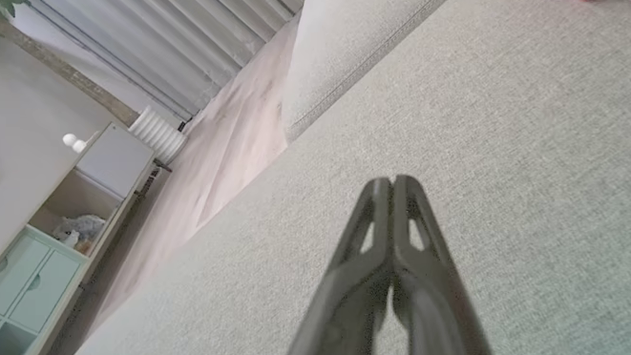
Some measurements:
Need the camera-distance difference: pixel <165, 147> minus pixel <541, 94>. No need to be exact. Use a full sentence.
Pixel <165, 147> is more remote from the camera than pixel <541, 94> by 3.3 metres.

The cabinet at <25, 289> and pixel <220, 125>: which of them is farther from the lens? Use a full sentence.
In this photo, of the cabinet at <25, 289> and pixel <220, 125>, the more distant one is pixel <220, 125>.

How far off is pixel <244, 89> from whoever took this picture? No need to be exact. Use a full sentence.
Pixel <244, 89> is at a depth of 3.2 metres.

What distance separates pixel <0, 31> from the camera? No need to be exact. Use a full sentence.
The range from the camera to pixel <0, 31> is 3.3 metres.

